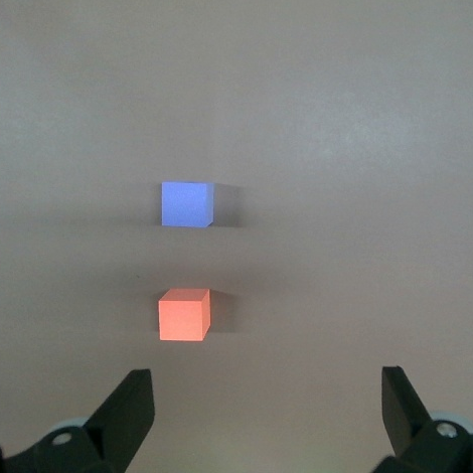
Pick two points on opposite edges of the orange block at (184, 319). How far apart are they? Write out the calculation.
True span ≈ 7.6 cm
Edges: (184, 289), (184, 340)
Apparent span = 340 − 289 = 51 px
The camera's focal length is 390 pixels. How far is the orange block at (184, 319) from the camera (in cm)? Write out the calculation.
Distance = focal length × true span ÷ apparent span = 390 × 7.6 ÷ 51 = 58.1 cm
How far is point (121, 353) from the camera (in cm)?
62.6
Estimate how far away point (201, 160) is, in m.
0.574
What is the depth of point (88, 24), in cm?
54.0
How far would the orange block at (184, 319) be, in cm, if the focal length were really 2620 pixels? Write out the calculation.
Distance = focal length × true span ÷ apparent span = 2620 × 7.6 ÷ 51 = 390.4 cm
